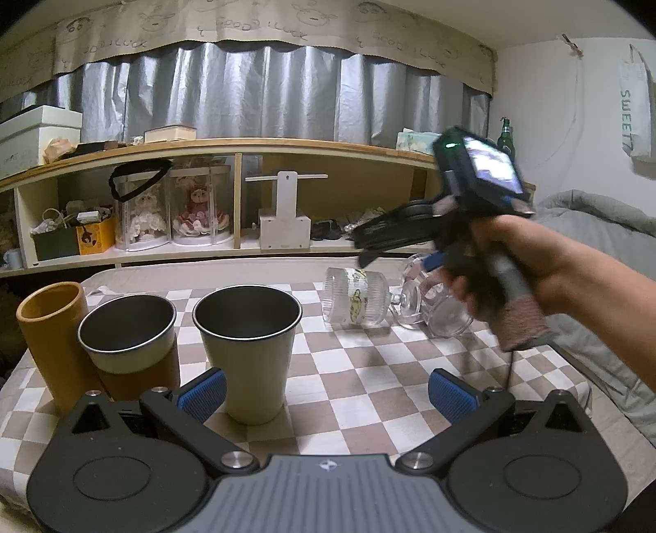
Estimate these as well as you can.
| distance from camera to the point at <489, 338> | 39.4 cm |
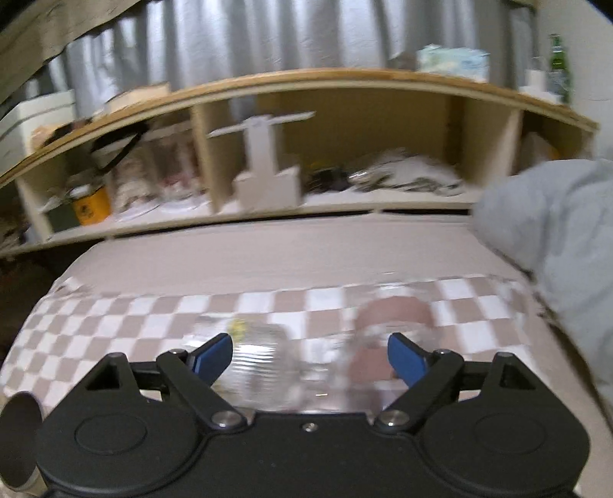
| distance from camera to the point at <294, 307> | 31.0 cm |
